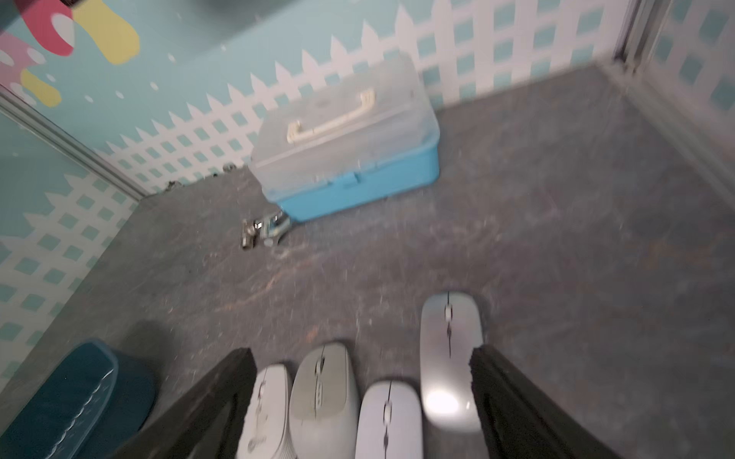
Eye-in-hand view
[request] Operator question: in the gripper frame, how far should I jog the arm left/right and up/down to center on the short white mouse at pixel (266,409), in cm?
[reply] 9.9 cm to the left, then 18.9 cm down
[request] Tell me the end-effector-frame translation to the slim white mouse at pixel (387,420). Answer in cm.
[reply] 2.2 cm to the right, then 16.0 cm down, then 6.7 cm forward
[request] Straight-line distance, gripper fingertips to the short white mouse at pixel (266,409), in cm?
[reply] approximately 23.2 cm
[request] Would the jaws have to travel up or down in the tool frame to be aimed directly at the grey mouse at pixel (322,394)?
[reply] down
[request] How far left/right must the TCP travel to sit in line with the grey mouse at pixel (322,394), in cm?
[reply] 3.9 cm to the left
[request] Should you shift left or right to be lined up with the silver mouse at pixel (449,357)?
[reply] right
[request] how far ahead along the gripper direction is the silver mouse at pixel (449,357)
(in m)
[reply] approximately 0.096 m
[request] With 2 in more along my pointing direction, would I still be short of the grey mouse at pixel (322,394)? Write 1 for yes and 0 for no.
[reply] 1
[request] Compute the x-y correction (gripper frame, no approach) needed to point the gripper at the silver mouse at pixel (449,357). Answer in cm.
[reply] 7.8 cm to the right, then 11.9 cm down
